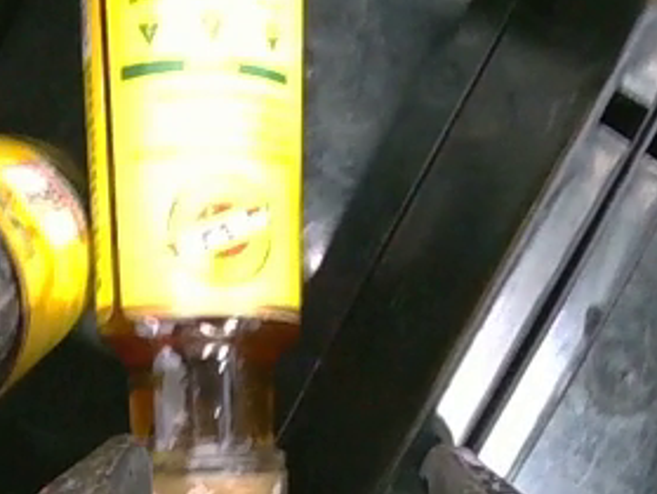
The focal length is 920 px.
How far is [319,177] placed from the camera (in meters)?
0.220

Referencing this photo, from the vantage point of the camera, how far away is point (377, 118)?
0.220m

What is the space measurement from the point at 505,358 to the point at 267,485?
0.150 ft

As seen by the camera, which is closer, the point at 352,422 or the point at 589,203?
the point at 589,203

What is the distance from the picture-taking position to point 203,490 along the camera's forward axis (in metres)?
0.150

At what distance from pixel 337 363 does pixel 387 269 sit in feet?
0.082

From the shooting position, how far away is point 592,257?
15.0 cm

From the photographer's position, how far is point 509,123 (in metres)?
0.182

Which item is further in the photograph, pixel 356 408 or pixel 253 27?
pixel 356 408

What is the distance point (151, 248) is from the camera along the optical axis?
153 mm

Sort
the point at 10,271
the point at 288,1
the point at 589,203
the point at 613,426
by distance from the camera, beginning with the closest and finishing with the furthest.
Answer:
1. the point at 10,271
2. the point at 589,203
3. the point at 288,1
4. the point at 613,426

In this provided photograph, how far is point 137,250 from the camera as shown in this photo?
0.502 ft

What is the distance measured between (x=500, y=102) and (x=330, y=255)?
0.178 ft

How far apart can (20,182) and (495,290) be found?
0.245ft

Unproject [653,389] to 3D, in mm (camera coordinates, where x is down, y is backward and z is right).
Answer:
(37, -238, 84)

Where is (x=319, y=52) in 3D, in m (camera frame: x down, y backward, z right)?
(-0.044, -0.217, -0.002)

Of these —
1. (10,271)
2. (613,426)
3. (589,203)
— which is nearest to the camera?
(10,271)

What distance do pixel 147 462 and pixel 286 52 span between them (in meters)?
0.077

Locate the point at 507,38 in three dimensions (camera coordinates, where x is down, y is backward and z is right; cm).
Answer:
(-4.7, -21.6, 4.1)

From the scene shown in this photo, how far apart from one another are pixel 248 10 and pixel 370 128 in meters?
0.064

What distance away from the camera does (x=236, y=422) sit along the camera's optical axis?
15.6cm

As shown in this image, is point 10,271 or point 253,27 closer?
point 10,271

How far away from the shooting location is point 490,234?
0.525 feet
